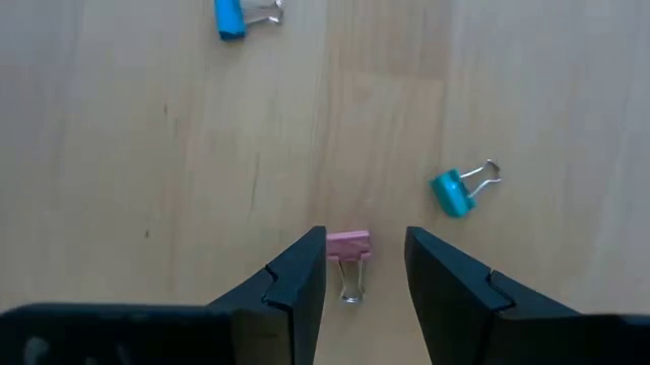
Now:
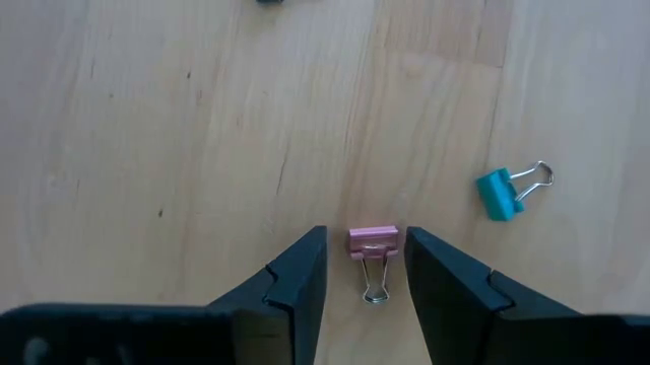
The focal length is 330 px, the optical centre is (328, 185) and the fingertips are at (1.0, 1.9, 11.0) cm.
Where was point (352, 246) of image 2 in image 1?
[328, 249]
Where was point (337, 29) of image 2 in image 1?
[294, 60]
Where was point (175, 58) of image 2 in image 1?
[153, 95]
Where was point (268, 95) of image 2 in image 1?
[237, 120]
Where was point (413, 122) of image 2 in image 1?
[369, 133]
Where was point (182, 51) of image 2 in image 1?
[159, 88]
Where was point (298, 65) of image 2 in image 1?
[261, 92]
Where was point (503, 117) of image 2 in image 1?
[449, 124]
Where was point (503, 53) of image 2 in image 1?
[444, 69]
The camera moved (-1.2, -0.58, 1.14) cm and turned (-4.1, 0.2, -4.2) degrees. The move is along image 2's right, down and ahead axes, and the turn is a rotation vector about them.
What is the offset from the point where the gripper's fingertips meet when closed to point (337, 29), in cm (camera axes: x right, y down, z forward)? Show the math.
Same point in image 1: (294, 60)
Lens distortion: small
Without the rotation = (294, 60) rotated by (4.1, -0.2, 4.2) degrees = (302, 30)
Shift in x = 302 - 337 = -35 px
Pixels from centre = 302 - 328 = -26 px
Depth = (focal length * move right - pixels from centre * move ahead) / shift = (330 * (-1.2) - (-26) * 1.14) / (-35) = (-396 - (-29.64)) / (-35) = -366.36 / (-35) = 10.5 cm
Right of the camera = (x - centre x) * depth / focal length = (337 - 328) * 10.5 / 330 = 0.3 cm
Down from the camera = (y - centre y) * depth / focal length = (29 - 185) * 10.5 / 330 = -5.0 cm
Offset = (right, down, depth) - fingertips = (0.3, -5.0, 10.5) - (1.0, 1.9, 11.0) = (-0.7, -6.9, -0.5) cm
Would the fingertips close on that exact spot? no
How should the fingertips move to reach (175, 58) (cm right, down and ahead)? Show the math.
Same point in image 1: (153, 95)
Lens distortion: small
Without the rotation = (153, 95) rotated by (4.1, -0.2, 4.2) degrees = (155, 56)
Shift in x = 155 - 175 = -20 px
Pixels from centre = 155 - 328 = -173 px
Depth = (focal length * move right - pixels from centre * move ahead) / shift = (330 * (-1.2) - (-173) * 1.14) / (-20) = (-396 - (-197.22)) / (-20) = -198.78 / (-20) = 9.9 cm
Right of the camera = (x - centre x) * depth / focal length = (175 - 328) * 9.9 / 330 = -4.6 cm
Down from the camera = (y - centre y) * depth / focal length = (58 - 185) * 9.9 / 330 = -3.8 cm
Offset = (right, down, depth) - fingertips = (-4.6, -3.8, 9.9) - (1.0, 1.9, 11.0) = (-5.6, -5.7, -1.1) cm
Would the fingertips close on that exact spot? no
